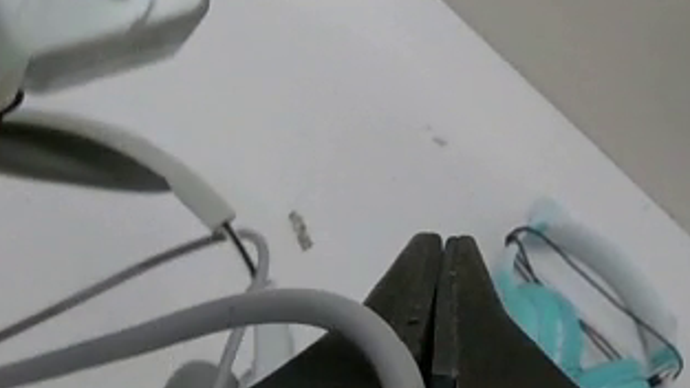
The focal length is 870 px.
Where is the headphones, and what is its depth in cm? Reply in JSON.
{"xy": [624, 380], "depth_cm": 61.9}
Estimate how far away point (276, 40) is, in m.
0.711
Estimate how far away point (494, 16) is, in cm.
83.2
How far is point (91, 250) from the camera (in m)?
0.542
